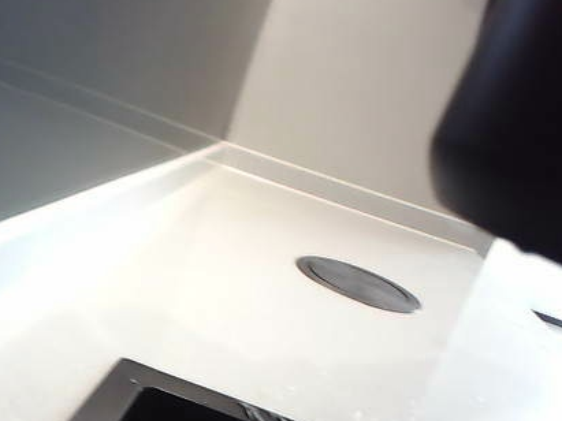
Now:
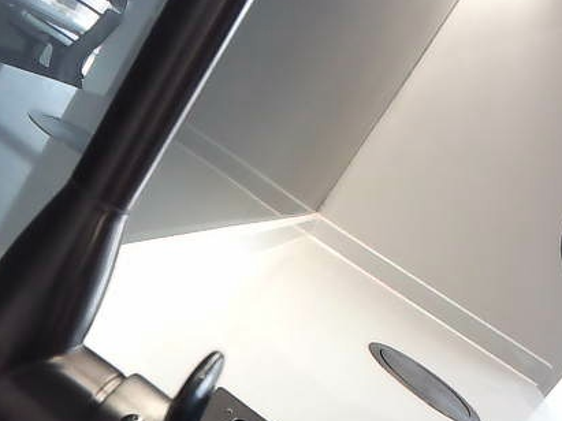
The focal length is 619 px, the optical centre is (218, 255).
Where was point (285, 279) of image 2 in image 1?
[199, 218]
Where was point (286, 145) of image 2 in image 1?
[156, 77]
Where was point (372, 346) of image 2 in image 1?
[300, 261]
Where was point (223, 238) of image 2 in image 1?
[111, 194]
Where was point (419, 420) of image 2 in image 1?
[356, 324]
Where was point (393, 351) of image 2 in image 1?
[322, 261]
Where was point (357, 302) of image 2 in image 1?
[282, 221]
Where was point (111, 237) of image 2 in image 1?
out of view
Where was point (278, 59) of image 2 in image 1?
out of view
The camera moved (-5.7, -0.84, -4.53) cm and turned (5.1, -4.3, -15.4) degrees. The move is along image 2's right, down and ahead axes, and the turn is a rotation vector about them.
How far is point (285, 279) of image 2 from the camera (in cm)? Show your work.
In image 1: (199, 218)
Lens distortion: small
Corrected for the turn = (199, 218) rotated by (-5.1, 4.3, 15.4) degrees = (248, 275)
Shift in x = 248 - 285 = -37 px
Pixels from centre = 248 - 218 = 30 px
Depth = (focal length * move right - pixels from centre * move ahead) / shift = (619 * (-5.7) - 30 * (-4.53)) / (-37) = (-3528.3 - (-135.9)) / (-37) = -3392.4 / (-37) = 91.7 cm
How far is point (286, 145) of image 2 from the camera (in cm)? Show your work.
In image 1: (156, 77)
Lens distortion: small
Corrected for the turn = (156, 77) rotated by (-5.1, 4.3, 15.4) degrees = (244, 131)
Shift in x = 244 - 286 = -42 px
Pixels from centre = 244 - 218 = 26 px
Depth = (focal length * move right - pixels from centre * move ahead) / shift = (619 * (-5.7) - 26 * (-4.53)) / (-42) = (-3528.3 - (-117.78)) / (-42) = -3410.52 / (-42) = 81.2 cm
